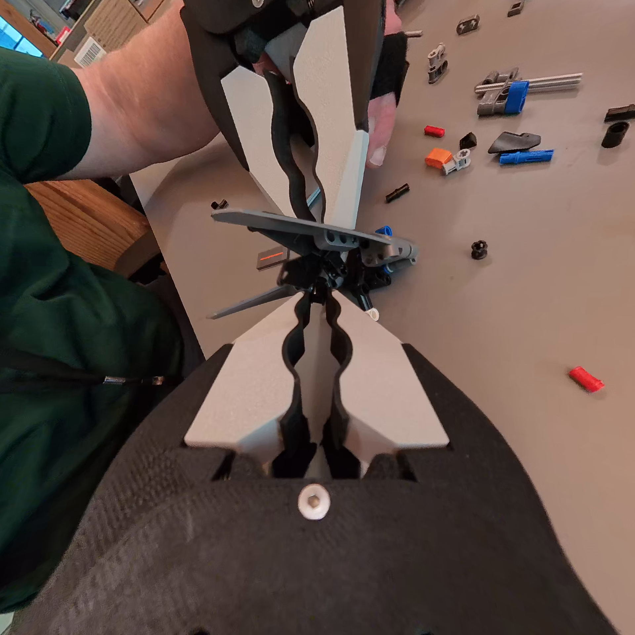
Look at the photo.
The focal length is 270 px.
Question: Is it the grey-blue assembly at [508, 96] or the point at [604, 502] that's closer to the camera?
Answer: point at [604, 502]

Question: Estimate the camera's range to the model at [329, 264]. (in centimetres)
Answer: 14.2

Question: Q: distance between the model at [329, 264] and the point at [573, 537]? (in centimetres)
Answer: 14.4

